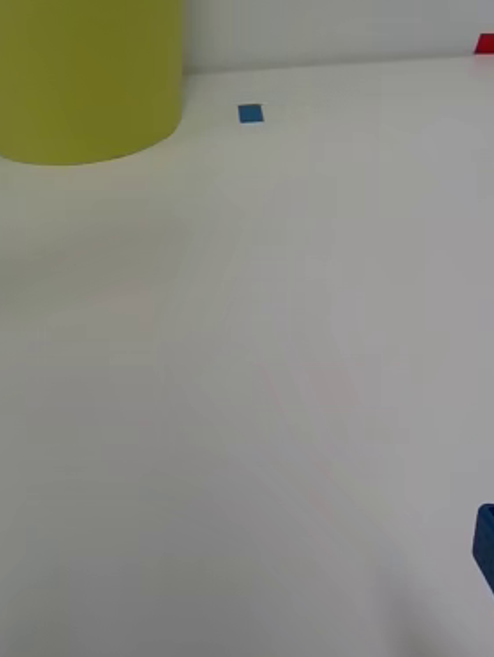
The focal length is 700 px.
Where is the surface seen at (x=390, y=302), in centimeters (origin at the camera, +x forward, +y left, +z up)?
(35.7, -7.3, 1.3)

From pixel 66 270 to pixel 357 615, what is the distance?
24.6cm

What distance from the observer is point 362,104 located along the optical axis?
1.862 feet

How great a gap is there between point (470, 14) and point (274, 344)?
1.508 ft

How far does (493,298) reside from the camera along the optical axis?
358 mm

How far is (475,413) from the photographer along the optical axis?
0.966 ft

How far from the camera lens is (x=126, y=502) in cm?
26.0

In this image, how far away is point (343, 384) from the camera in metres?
0.31

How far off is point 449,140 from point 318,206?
0.14 meters

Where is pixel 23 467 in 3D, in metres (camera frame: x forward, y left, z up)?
(0.273, 0.089, -0.056)

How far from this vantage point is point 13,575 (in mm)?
235

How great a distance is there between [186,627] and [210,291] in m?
0.19

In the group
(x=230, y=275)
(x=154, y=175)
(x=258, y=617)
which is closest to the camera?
(x=258, y=617)

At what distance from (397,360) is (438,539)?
97mm

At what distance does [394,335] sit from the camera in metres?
0.34

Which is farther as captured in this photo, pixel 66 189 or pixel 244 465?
pixel 66 189

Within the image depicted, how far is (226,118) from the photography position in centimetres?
55.1

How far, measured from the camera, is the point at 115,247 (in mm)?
404

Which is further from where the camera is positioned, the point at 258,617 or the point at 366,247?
the point at 366,247

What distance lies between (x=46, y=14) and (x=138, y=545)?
335mm

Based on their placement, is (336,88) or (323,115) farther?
(336,88)

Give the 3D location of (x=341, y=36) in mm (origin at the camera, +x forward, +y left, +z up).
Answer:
(633, -85, 265)

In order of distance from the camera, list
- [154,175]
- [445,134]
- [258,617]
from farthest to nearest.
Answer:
[445,134]
[154,175]
[258,617]
